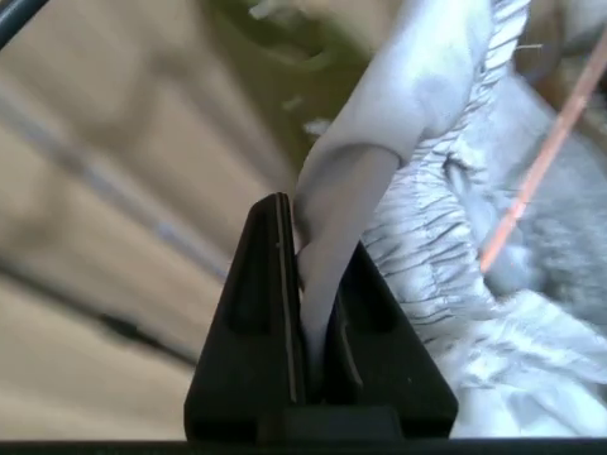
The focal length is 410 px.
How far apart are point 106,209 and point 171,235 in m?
0.129

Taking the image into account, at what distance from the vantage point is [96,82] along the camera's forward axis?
51.3 centimetres

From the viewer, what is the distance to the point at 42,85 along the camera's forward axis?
0.471 meters

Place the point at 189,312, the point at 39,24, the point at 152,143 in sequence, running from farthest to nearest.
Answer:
1. the point at 189,312
2. the point at 152,143
3. the point at 39,24

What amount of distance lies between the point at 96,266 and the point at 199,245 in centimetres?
18.2

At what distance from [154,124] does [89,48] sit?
0.443ft

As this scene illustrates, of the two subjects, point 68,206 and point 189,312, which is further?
point 189,312

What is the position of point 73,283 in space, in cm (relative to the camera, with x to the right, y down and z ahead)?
(-37.7, 9.2, 63.5)

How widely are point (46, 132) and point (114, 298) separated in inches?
12.89

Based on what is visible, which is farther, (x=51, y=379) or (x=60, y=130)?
(x=51, y=379)

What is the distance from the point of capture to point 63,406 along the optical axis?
72.6 cm

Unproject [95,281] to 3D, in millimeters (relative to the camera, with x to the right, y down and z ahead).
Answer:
(-355, 91, 662)

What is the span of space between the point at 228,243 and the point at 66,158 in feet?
1.170

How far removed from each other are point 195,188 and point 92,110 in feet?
0.732

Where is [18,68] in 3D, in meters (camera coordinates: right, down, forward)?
(-0.336, -0.188, 0.446)

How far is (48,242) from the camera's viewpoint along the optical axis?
1.898 ft

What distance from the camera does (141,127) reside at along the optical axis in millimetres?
581

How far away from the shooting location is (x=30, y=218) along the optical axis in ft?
1.777

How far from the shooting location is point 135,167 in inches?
23.74

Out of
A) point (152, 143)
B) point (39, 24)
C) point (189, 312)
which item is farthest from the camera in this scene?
point (189, 312)

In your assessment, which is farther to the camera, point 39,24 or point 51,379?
point 51,379

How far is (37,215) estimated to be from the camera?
542mm

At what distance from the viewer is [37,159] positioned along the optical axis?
0.497 m
